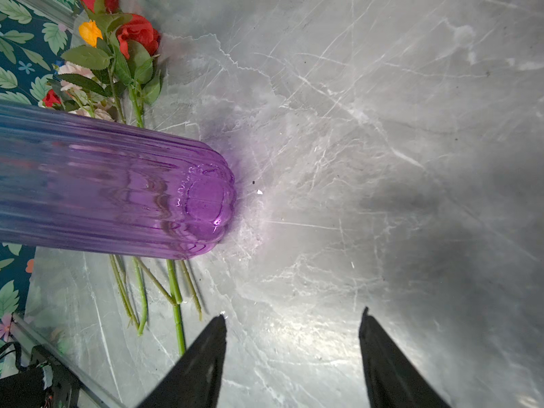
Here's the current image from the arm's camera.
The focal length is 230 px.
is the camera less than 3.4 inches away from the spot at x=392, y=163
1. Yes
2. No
2
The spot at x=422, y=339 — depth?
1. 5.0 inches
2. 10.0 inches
1
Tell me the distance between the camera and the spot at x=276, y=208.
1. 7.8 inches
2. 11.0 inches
1
